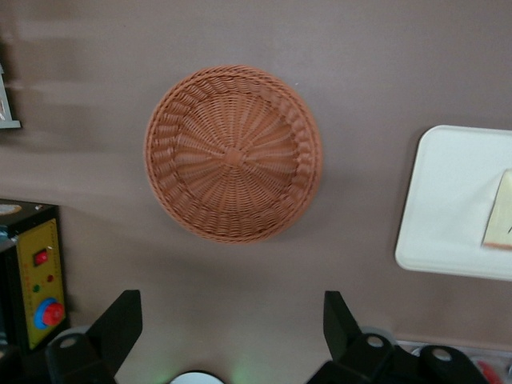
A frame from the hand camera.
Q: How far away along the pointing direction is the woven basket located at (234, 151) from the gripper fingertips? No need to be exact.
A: 40 cm
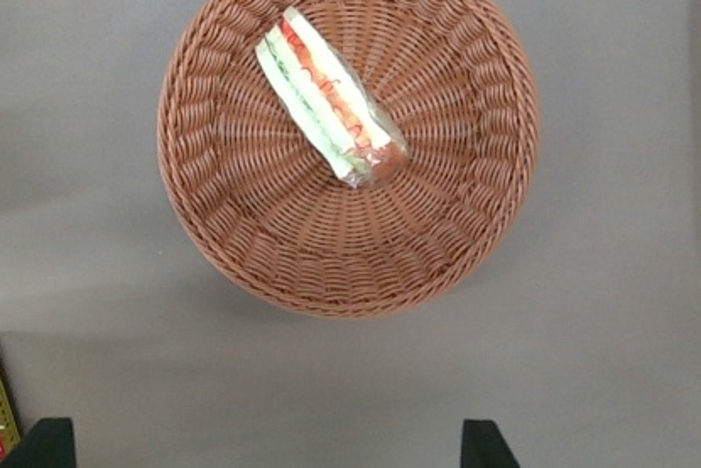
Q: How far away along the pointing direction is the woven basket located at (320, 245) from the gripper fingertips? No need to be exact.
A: 41 cm
